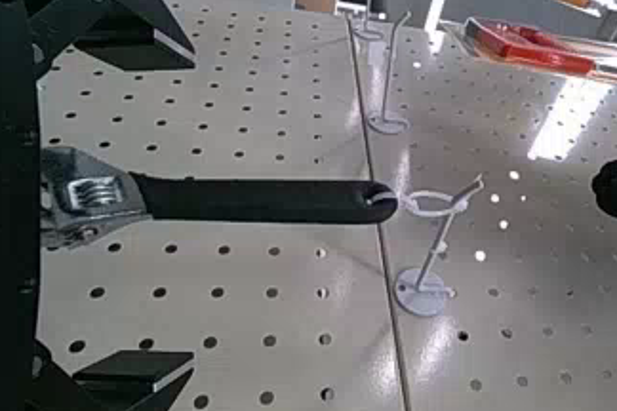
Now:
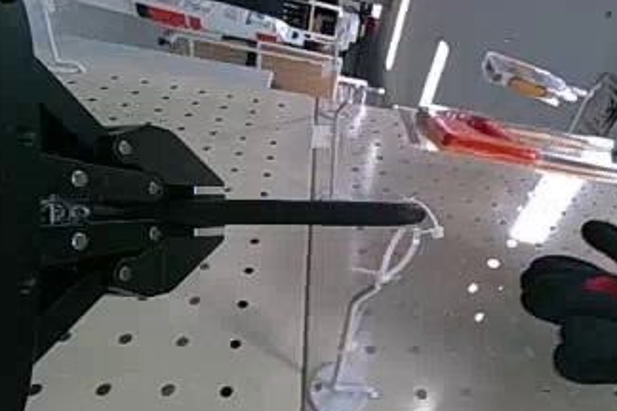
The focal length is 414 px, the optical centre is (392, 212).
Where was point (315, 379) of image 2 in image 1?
[398, 281]
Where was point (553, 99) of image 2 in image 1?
[595, 10]
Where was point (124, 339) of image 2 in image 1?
[223, 250]
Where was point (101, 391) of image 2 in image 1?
[216, 293]
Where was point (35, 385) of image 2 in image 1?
[158, 289]
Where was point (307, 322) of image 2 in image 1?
[381, 233]
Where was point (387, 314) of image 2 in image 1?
[452, 225]
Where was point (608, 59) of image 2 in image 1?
out of view
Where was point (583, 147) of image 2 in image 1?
out of view
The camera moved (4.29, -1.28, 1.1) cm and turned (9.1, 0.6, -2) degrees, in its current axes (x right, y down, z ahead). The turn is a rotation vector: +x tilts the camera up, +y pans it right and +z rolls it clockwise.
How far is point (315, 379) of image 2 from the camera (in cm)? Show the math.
Same point in image 1: (398, 281)
Lens distortion: small
With the camera's turn undone = (398, 281) rotated by (-9.1, -0.6, 2) degrees = (390, 351)
Disparity in x = 390 − 315 = 75 px
Pixels from centre = 390 − 392 = -2 px
Depth = (focal length × move right − pixels from centre × move ahead) / disparity = (414 × 4.29 − (-2) × 1.1) / 75 = (1776.06 − (-2.2)) / 75 = 1778.26 / 75 = 23.7 cm
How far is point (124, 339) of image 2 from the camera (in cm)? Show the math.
Same point in image 1: (223, 250)
Lens distortion: small
With the camera's turn undone = (223, 250) rotated by (-9.1, -0.6, 2) degrees = (211, 312)
Disparity in x = 211 − 124 = 87 px
Pixels from centre = 211 − 392 = -181 px
Depth = (focal length × move right − pixels from centre × move ahead) / disparity = (414 × 4.29 − (-181) × 1.1) / 87 = (1776.06 − (-199.1)) / 87 = 1975.16 / 87 = 22.7 cm
